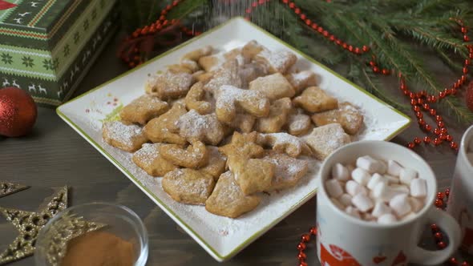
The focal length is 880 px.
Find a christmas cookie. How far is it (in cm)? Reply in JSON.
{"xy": [229, 198], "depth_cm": 79.0}
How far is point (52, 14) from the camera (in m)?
0.893
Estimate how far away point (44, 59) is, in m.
0.900
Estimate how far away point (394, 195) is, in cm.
70.3
